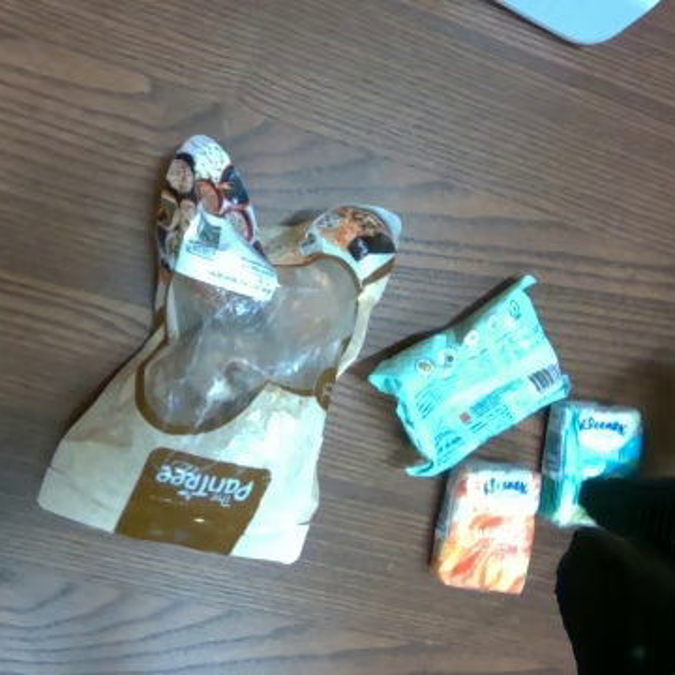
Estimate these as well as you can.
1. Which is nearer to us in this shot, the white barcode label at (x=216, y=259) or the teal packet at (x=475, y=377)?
The white barcode label is closer.
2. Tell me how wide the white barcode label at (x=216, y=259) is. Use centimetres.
roughly 2.6 centimetres
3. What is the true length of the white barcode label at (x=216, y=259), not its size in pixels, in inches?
Roughly 1.8 inches.
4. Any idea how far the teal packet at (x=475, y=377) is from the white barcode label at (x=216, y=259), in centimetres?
The distance is about 16.8 centimetres.
